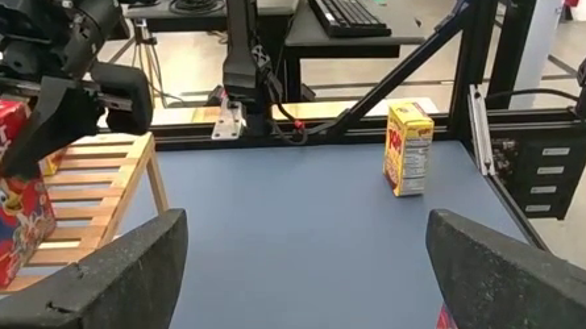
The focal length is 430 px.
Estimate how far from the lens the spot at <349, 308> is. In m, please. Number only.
0.485
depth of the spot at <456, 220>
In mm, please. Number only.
99
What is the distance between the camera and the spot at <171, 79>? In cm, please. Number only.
290.6
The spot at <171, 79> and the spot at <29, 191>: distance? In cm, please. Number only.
274.8
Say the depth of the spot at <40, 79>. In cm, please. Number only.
31.0
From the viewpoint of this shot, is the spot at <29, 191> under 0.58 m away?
Yes.
